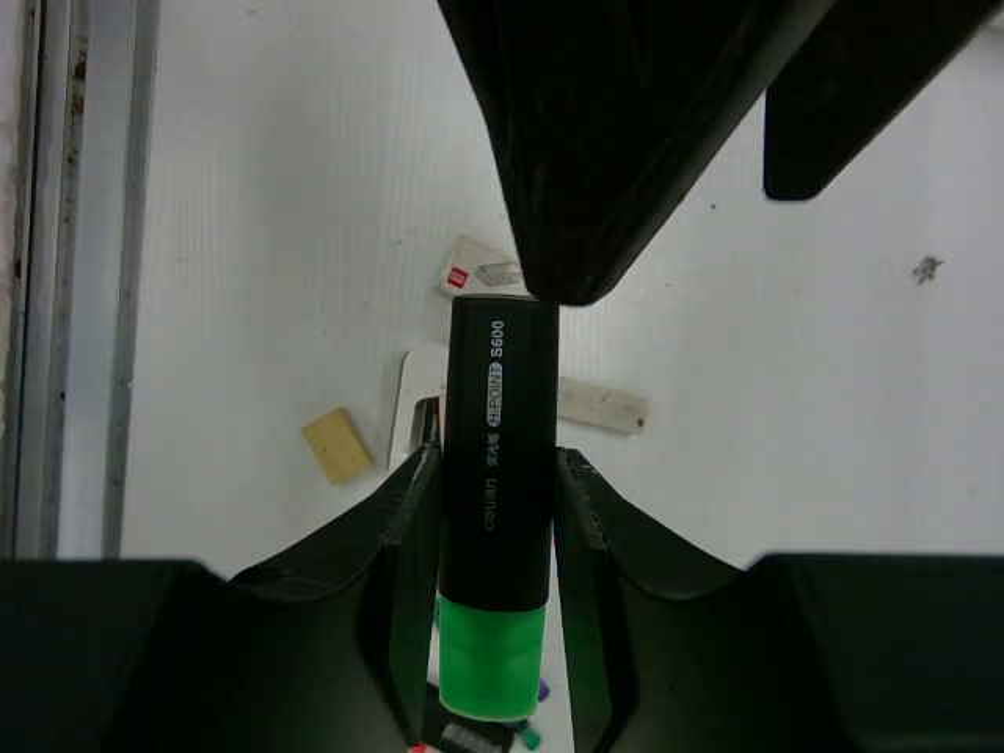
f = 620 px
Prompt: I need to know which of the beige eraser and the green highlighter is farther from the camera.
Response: beige eraser

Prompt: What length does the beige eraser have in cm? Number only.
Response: 3.2

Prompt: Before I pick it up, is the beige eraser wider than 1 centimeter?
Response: yes

